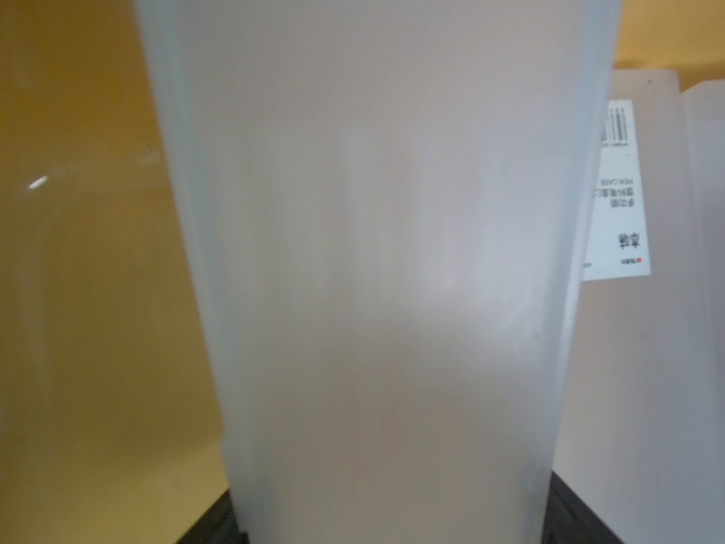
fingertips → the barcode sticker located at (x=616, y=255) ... 9 cm
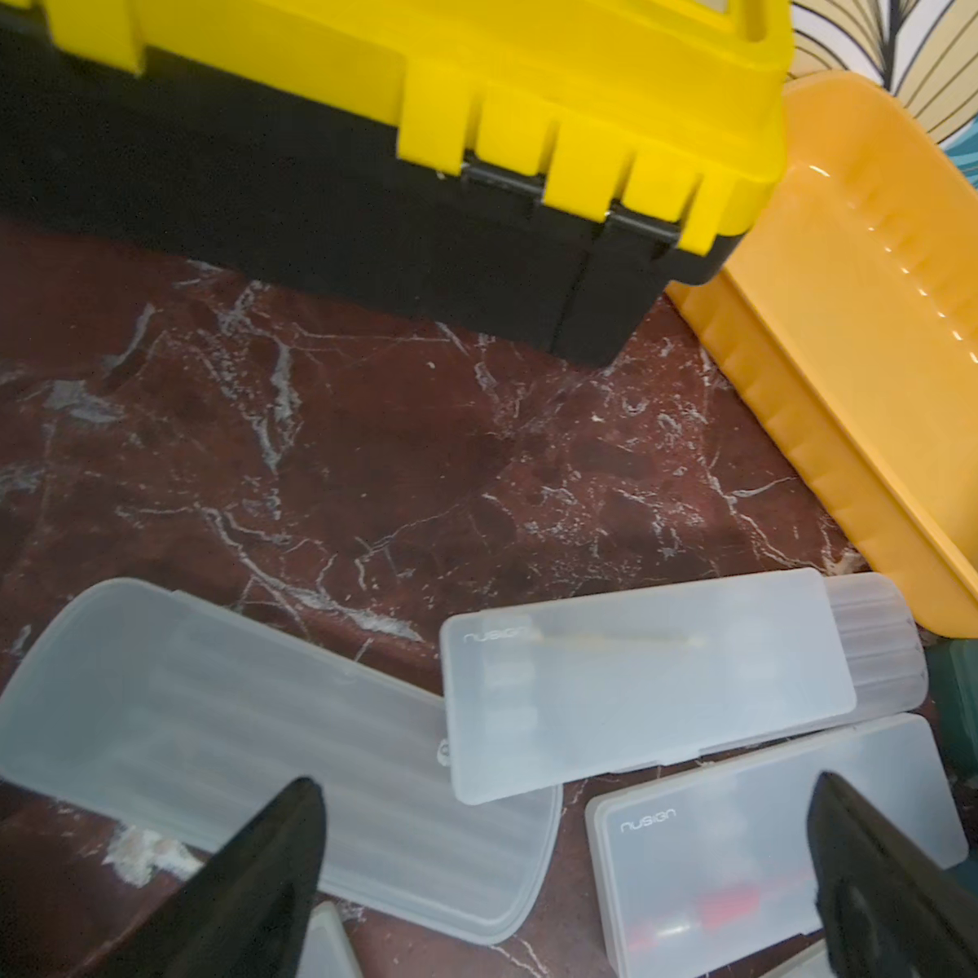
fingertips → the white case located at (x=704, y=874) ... 20 cm
